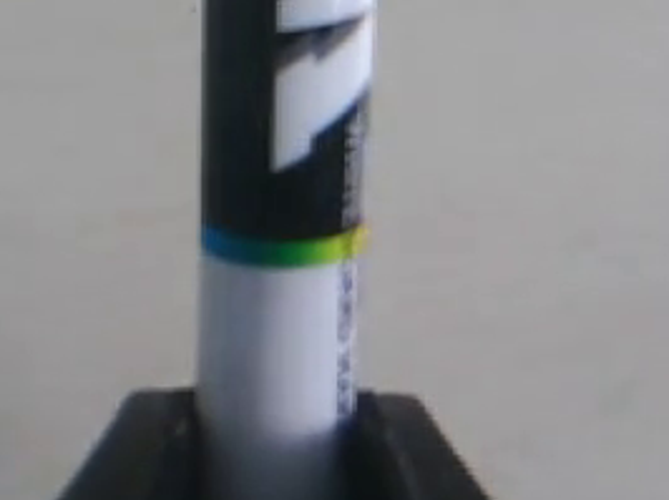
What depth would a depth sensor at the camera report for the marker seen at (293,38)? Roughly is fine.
92 mm.
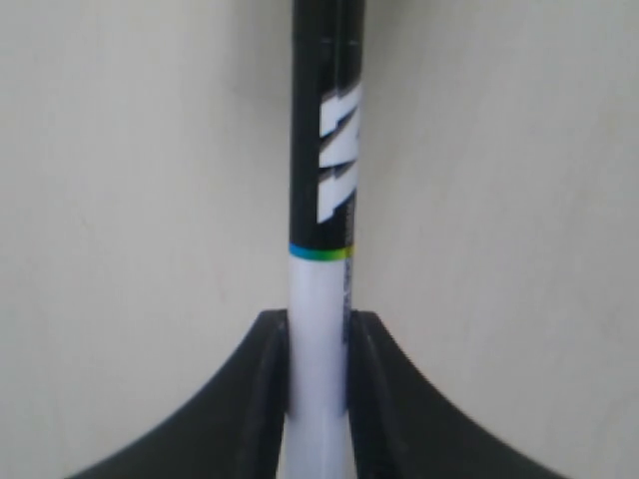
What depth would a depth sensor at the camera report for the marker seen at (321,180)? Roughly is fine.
93 mm.
